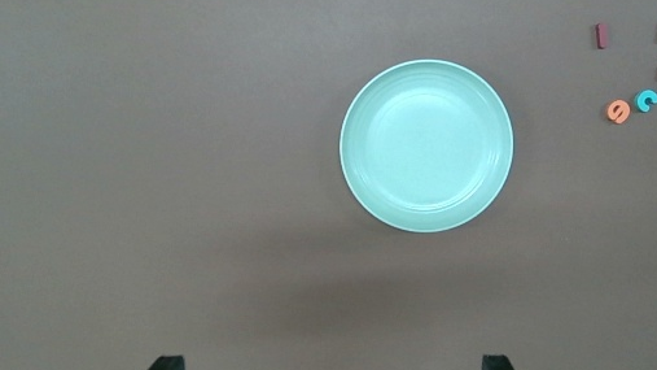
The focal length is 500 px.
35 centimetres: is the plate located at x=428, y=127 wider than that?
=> no
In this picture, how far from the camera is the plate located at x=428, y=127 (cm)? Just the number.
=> 58.5
